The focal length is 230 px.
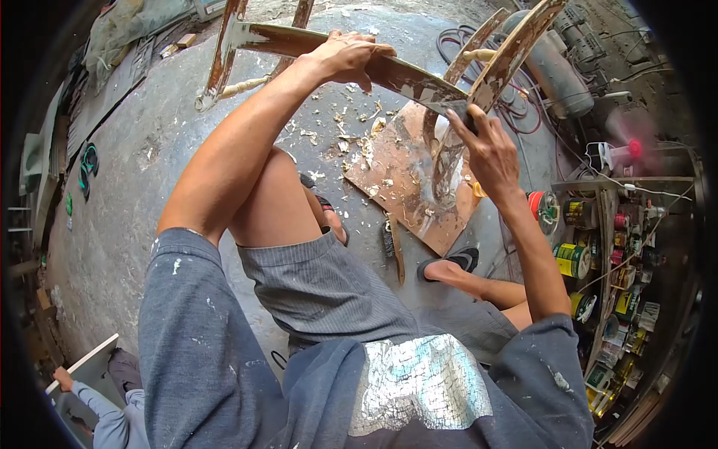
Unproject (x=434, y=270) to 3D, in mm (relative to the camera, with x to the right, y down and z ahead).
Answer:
(244, 136, 712)

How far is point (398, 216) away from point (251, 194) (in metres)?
0.562

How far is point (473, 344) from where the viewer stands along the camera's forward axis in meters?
0.398

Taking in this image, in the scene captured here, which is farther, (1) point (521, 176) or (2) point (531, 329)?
(1) point (521, 176)

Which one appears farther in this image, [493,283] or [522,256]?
[493,283]

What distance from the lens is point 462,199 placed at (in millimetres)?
766

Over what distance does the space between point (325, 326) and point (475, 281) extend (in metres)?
0.472

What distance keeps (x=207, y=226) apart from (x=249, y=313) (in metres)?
0.677

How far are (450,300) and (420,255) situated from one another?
0.746ft

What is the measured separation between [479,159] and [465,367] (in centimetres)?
28.6

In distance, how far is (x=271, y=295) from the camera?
27.8 centimetres

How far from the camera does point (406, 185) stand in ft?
2.375

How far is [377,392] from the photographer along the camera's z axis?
0.754ft

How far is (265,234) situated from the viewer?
0.234 meters

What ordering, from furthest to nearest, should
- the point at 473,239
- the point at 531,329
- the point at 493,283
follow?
the point at 473,239, the point at 493,283, the point at 531,329

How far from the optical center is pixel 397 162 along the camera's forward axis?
718 mm

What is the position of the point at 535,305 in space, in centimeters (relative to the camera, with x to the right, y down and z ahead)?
(27.4, 12.0, 26.4)

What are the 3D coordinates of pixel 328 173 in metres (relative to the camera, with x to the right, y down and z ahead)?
(-0.095, -0.173, 0.701)

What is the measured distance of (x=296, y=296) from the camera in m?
0.281

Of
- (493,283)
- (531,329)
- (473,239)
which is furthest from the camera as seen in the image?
(473,239)

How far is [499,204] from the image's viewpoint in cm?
30.5

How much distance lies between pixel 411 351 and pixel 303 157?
61.4cm
